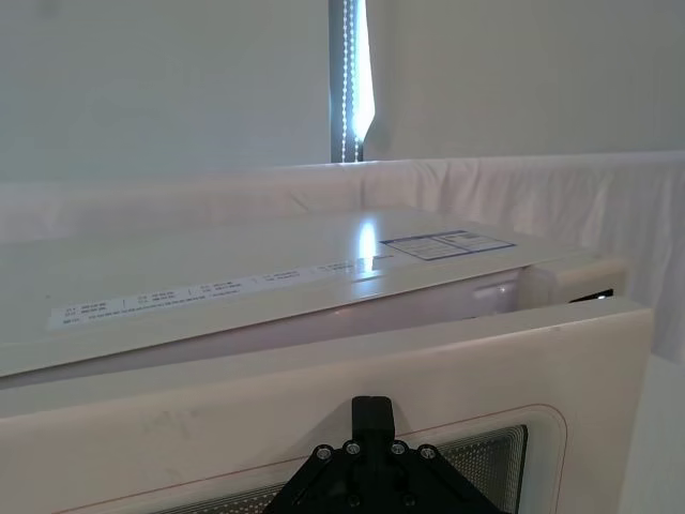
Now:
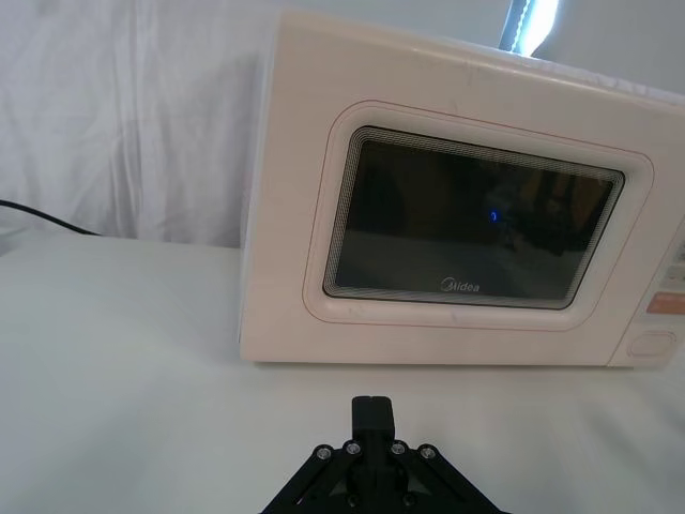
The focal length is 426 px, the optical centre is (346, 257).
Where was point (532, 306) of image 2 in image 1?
out of view
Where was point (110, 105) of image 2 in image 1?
out of view
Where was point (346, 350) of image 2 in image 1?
out of view
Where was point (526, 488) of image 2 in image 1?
out of view
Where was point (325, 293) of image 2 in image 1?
out of view
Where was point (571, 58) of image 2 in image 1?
[404, 133]
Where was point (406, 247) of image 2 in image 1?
out of view
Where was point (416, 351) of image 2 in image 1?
out of view
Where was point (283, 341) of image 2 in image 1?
out of view
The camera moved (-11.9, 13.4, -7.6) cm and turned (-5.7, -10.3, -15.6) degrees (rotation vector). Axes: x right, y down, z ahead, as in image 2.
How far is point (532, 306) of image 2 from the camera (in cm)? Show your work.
In image 1: out of view, so can't triangulate
Depth: about 36.8 cm
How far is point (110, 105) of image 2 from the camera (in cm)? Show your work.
In image 1: out of view, so can't triangulate
Depth: about 51.2 cm
